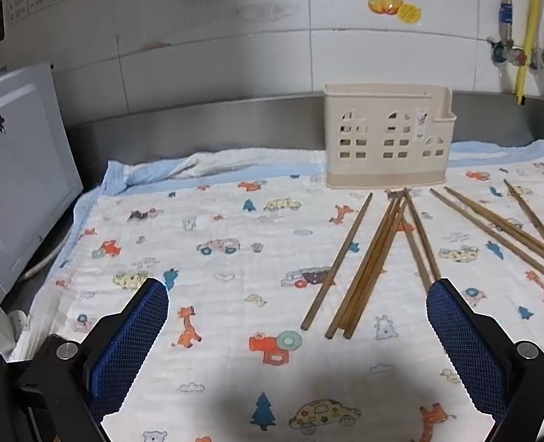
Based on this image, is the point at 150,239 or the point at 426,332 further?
the point at 150,239

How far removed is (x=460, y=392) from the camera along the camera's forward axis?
0.20 metres

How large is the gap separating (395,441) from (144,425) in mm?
187

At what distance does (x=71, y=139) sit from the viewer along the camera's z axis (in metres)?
0.51

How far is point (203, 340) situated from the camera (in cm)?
27.3

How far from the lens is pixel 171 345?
26.9cm

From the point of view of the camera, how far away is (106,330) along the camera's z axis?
8.0 cm

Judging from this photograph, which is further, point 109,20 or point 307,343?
point 109,20

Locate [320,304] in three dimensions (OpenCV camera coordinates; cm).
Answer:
(4.5, 8.0, 29.8)

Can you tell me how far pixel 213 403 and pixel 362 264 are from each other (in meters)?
0.20

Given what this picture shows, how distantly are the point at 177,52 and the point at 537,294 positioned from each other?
2.006 feet

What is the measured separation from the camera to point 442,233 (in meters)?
0.36

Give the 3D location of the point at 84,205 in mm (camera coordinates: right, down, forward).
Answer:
(-313, -18, 473)

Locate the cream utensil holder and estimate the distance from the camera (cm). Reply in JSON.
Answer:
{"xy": [388, 138], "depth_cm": 41.0}

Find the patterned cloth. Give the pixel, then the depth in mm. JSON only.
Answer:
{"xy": [242, 376], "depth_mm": 242}

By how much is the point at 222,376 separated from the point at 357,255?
0.20m

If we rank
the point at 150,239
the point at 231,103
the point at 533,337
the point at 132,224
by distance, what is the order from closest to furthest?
the point at 533,337 < the point at 150,239 < the point at 132,224 < the point at 231,103

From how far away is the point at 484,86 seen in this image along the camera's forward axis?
0.50 m

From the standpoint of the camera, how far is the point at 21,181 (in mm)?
347
